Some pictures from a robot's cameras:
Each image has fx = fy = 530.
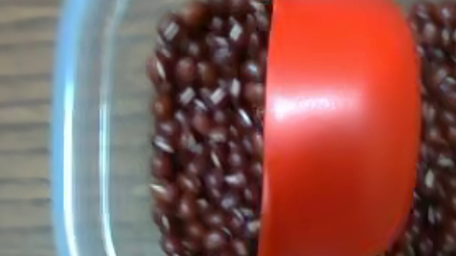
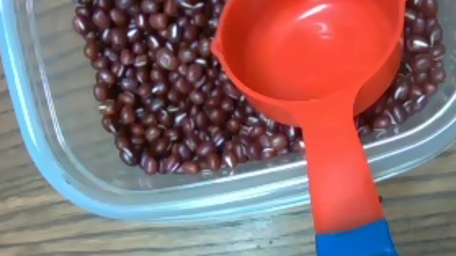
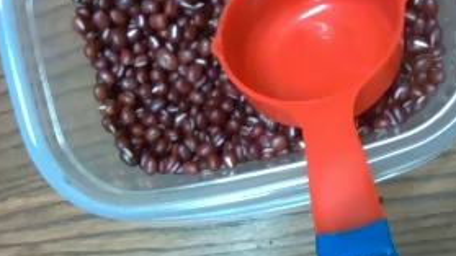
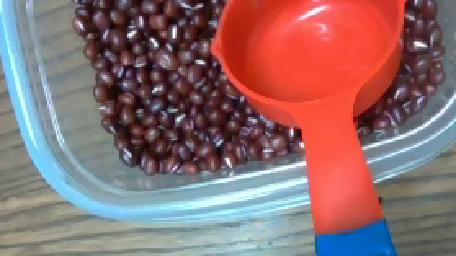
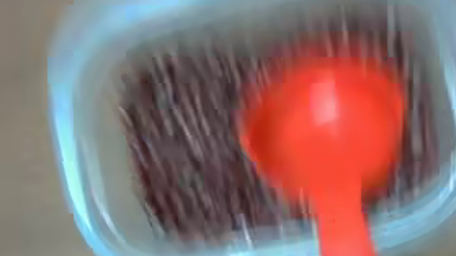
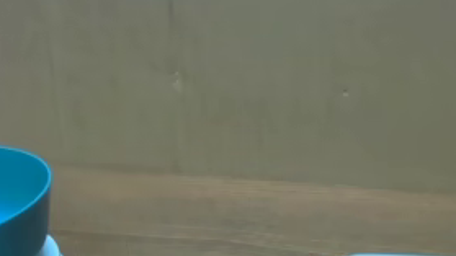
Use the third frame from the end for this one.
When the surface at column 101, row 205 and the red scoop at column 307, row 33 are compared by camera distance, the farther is the red scoop at column 307, row 33.
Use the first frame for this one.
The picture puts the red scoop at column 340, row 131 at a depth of 96 mm.
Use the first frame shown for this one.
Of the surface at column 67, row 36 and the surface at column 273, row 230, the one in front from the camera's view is the surface at column 273, row 230.
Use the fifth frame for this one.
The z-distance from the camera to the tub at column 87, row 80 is 226 mm.
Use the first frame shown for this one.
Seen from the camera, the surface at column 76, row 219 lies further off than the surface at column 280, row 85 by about 89 mm.
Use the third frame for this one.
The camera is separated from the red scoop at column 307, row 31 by 207 mm.
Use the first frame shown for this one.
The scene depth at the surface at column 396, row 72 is 100 mm.
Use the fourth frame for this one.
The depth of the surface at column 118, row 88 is 223 mm.
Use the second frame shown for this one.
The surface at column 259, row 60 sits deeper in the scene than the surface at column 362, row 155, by 50 mm.
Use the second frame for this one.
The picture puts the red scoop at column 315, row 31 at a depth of 205 mm.
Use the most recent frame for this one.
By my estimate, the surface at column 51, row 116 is 673 mm from the camera.
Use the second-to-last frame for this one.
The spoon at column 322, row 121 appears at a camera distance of 218 mm.
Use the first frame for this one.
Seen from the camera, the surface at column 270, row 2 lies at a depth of 156 mm.
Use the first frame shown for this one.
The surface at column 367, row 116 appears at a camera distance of 97 mm.
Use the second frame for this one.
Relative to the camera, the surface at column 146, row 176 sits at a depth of 214 mm.
